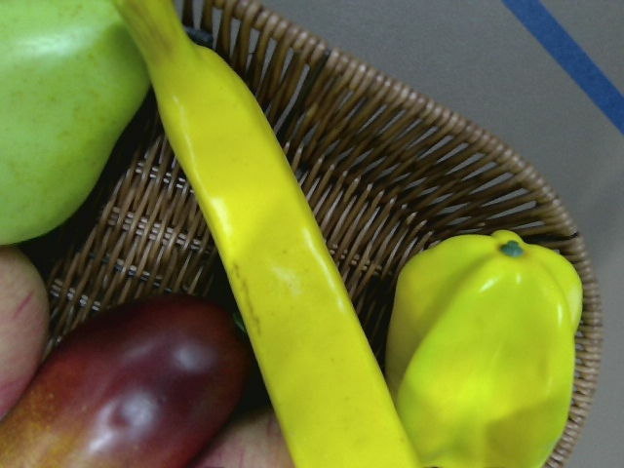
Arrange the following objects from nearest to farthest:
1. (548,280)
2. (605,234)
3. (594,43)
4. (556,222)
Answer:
(548,280) < (556,222) < (594,43) < (605,234)

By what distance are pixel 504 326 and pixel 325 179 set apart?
0.087 m

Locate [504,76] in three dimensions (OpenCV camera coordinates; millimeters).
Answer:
(79, -64, 183)

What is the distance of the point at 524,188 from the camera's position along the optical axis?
0.518 ft

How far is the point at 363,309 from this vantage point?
0.201 m

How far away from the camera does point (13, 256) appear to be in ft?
0.494

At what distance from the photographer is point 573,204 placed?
20.1 centimetres

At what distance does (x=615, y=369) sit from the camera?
228 millimetres

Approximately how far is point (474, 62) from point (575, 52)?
42 millimetres

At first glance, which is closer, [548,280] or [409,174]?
[548,280]

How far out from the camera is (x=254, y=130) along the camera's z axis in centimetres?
13.2

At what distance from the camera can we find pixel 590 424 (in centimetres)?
23.8

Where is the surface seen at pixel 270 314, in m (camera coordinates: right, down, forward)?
(-0.012, 0.024, 0.132)

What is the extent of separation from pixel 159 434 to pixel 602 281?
204 millimetres

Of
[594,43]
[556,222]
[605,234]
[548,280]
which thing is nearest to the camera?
[548,280]

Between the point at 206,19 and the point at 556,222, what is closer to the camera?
the point at 206,19

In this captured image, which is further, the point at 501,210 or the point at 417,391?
the point at 501,210

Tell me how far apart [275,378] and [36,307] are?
0.086 metres

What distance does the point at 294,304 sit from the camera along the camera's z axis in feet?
0.433

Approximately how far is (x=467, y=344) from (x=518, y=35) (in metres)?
0.125

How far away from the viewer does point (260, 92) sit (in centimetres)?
15.5

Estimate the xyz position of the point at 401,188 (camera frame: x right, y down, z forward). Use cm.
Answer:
(3.6, -1.8, 18.1)
